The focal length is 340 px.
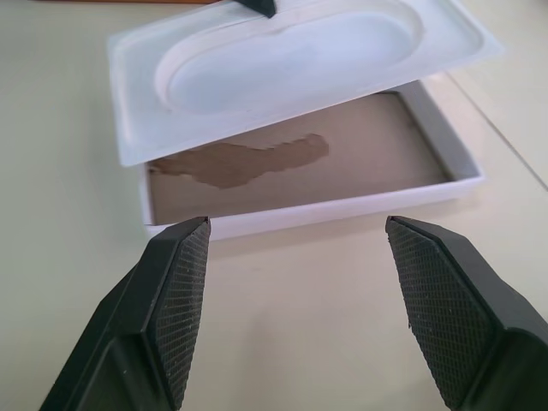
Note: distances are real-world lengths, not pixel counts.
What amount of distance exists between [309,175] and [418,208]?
6.8 centimetres

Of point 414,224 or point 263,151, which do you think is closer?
point 414,224

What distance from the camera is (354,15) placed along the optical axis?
0.18 metres

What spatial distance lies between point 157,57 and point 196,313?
15.2cm

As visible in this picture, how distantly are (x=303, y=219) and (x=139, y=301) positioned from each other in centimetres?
12.2

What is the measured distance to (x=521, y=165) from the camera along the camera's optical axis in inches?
9.63

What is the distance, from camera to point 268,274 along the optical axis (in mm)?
157

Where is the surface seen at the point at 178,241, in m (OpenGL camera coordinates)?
(-0.020, -0.008, -0.075)

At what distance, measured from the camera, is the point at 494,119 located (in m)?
0.27

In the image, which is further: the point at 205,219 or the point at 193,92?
the point at 193,92

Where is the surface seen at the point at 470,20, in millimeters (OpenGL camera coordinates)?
(107, 99, -178)

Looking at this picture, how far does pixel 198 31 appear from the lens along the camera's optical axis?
185 mm

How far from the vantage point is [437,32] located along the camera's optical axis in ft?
0.57

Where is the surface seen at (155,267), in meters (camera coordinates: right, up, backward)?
(-0.023, -0.013, -0.068)

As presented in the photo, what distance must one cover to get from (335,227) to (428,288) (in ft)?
0.34

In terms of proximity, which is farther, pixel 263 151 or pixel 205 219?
pixel 263 151

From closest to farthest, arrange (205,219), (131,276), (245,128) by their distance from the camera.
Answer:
(131,276) < (205,219) < (245,128)

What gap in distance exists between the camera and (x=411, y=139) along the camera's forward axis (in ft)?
0.77

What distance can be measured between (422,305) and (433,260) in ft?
0.04

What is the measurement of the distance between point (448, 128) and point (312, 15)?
0.423 feet

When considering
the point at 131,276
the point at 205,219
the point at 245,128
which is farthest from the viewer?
the point at 245,128

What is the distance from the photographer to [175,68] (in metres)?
0.18

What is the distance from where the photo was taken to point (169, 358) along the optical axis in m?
0.06
